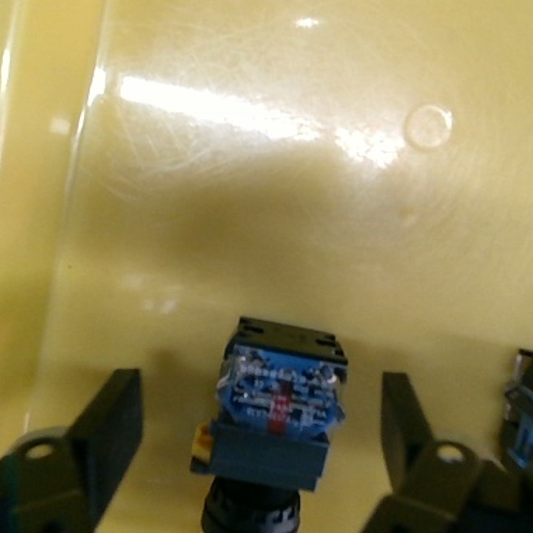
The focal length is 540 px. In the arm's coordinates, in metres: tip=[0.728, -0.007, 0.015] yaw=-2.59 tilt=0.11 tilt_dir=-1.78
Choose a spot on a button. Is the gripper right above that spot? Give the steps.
Button: at (274, 400)
Where the gripper would land: (265, 396)
Offset right in the picture ≈ 0.003 m
Offset up in the picture ≈ 0.003 m
Picture right, in the arm's axes = (cos(yaw), sin(yaw)) = (cos(-2.59), sin(-2.59)) = (-0.852, -0.524)
Picture up, in the arm's axes = (-sin(yaw), cos(yaw)) = (0.524, -0.852)
Move = offset right · picture right + offset up · picture up = 0.003 · (-0.852, -0.524) + 0.003 · (0.524, -0.852) = (-0.001, -0.004) m
Goal = tip + move = (0.728, -0.007) + (-0.001, -0.004) = (0.727, -0.011) m
Distance to move = √((-0.001)² + (-0.004)²) = 0.004 m
Lined up (within 0.02 m)? 0.004 < 0.02, so yes
